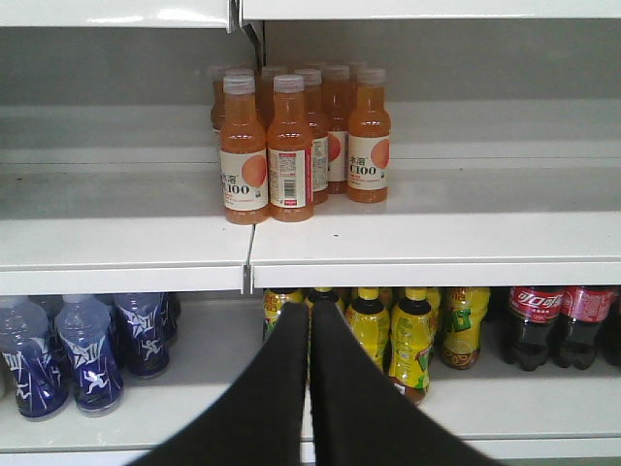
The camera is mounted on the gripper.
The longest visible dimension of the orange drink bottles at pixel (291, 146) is 19.9 cm.
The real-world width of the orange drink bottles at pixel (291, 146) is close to 6.0 cm.
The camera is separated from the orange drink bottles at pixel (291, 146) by 63.2 cm.
